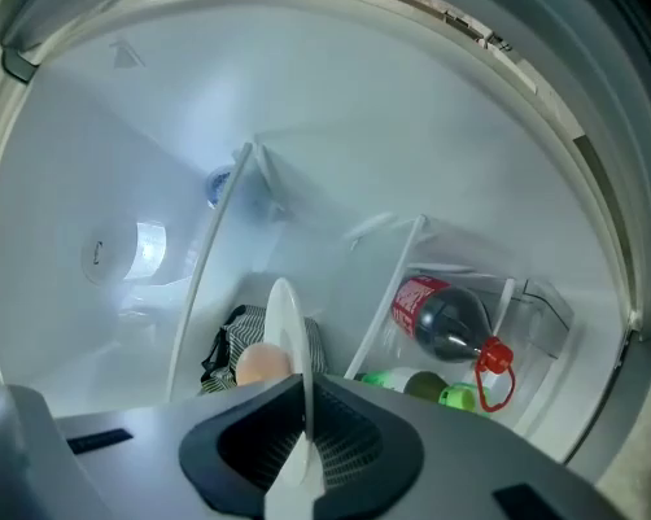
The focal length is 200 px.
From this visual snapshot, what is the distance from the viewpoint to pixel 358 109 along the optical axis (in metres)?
0.119

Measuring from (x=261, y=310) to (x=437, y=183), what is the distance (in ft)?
1.337

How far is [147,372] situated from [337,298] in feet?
1.484

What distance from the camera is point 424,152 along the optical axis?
13.4 centimetres

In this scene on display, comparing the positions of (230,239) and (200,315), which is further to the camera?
(230,239)

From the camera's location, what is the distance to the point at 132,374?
0.224 m

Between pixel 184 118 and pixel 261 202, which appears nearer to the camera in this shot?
pixel 184 118

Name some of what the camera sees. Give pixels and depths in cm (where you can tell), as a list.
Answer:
- cola bottle [442,319]: 23.3 cm
- plate [284,333]
- egg [260,363]: 12.0 cm

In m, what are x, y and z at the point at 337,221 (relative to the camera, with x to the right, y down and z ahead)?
(0.025, -0.078, 0.396)

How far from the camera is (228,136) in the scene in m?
0.198

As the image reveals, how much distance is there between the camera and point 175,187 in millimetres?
341

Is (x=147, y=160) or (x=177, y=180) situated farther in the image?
(x=177, y=180)

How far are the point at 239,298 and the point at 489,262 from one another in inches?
18.78

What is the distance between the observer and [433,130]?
0.111m

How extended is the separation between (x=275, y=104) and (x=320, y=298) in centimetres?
42.1

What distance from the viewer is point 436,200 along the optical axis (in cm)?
18.5

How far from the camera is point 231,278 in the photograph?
407mm

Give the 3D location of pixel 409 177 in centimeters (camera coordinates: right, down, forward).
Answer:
(7.7, -7.7, 17.2)
